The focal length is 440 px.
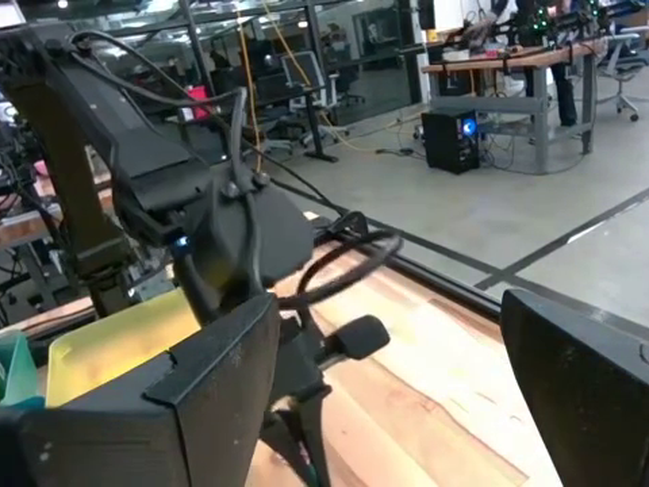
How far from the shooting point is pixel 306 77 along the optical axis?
4.652 m

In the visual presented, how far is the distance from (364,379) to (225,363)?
42.0 cm

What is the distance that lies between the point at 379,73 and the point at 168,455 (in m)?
5.595

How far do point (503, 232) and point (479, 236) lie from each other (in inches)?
5.87

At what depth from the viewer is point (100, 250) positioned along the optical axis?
60.8cm

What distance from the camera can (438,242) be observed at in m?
2.727

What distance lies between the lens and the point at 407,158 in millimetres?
4451

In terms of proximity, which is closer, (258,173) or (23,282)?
(258,173)

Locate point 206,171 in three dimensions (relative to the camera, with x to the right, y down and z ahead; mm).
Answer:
(-92, -57, 357)

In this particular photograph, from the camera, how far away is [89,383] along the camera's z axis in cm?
56.8

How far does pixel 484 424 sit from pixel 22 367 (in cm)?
52.0

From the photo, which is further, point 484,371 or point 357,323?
point 484,371

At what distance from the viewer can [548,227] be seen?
258.7 cm

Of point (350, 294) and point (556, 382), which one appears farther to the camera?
point (350, 294)

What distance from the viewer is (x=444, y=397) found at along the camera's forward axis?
0.422m

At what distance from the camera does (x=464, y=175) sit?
12.219ft

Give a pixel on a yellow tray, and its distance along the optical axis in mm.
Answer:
(104,344), 585 mm

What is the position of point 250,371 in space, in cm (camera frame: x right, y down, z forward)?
(-1.1, 2.0, 6.9)
